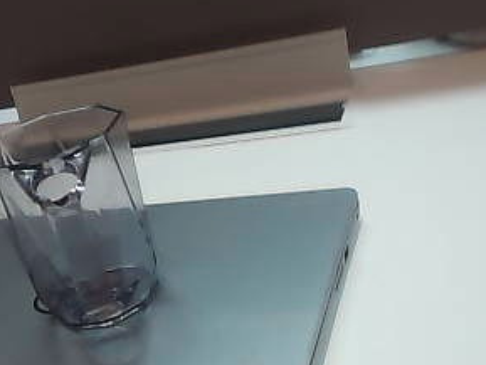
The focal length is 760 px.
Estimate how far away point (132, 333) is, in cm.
40.6
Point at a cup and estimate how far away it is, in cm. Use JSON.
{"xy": [69, 221], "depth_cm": 38.2}
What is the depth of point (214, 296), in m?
0.417
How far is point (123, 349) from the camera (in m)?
0.395
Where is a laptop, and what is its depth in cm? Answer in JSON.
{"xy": [219, 333], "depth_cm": 38.5}
